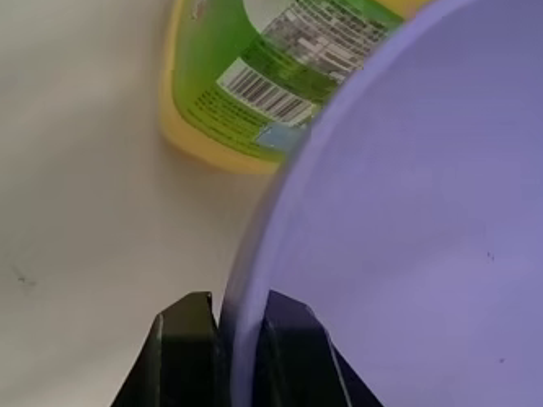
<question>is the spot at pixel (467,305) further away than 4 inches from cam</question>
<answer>yes</answer>
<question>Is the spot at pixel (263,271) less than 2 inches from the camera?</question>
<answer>no</answer>
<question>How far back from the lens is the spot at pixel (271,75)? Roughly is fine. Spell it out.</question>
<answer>seven inches</answer>
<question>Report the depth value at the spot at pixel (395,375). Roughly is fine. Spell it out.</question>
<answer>five inches</answer>
